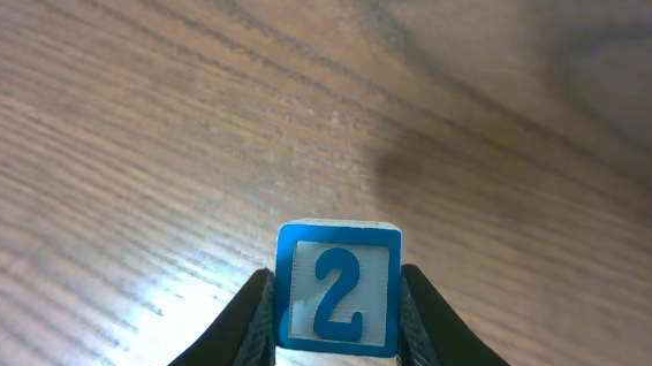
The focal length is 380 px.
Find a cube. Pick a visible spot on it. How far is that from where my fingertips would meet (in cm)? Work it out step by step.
Where the fingertips would meet: at (328, 296), depth ~ 9.5 cm
Cube: at (339, 254), depth ~ 8.5 cm
Ahead = object depth - fingertip depth = 8.5 - 9.5 = -1.0 cm
Right of the fingertips ~ 0.2 cm
Down from the fingertips ~ -1.3 cm
Total distance = sqrt(ahead**2 + right**2 + down**2) = sqrt((-1.0)**2 + 0.2**2 + (-1.3)**2) = 1.7 cm
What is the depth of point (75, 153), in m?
0.18
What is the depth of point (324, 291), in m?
0.08
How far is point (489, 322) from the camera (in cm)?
16.1
